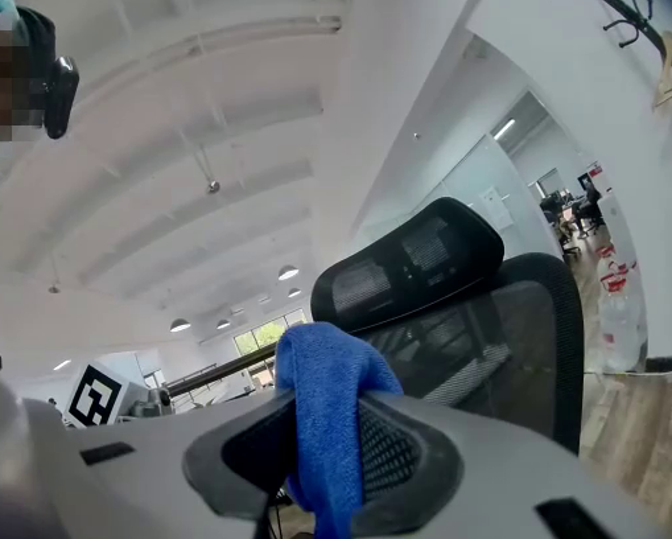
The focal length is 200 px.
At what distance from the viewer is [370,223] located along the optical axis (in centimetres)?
436.1

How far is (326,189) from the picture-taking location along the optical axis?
365.6 cm

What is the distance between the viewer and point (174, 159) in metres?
2.08

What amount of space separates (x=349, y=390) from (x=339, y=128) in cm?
297.9

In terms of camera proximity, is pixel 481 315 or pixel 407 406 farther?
pixel 481 315

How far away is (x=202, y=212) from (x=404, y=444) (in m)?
4.24

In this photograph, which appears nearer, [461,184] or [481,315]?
[481,315]

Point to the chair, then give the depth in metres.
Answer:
[465,299], 0.299 metres

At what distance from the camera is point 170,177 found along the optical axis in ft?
7.62

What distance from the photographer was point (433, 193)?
12.728 ft

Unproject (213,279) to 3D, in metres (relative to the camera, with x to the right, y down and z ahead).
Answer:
(-3.501, 0.228, 5.111)

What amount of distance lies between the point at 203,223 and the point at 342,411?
437.3 centimetres

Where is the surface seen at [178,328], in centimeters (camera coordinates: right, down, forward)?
(-389.4, 138.6, 397.8)

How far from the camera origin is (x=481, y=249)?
25.2 cm

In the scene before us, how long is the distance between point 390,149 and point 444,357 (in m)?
2.01

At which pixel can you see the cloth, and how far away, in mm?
[328, 416], 75 mm

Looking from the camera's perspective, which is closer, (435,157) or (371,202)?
(371,202)

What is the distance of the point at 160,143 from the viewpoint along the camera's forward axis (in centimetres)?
178.1

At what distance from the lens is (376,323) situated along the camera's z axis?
1.216 feet
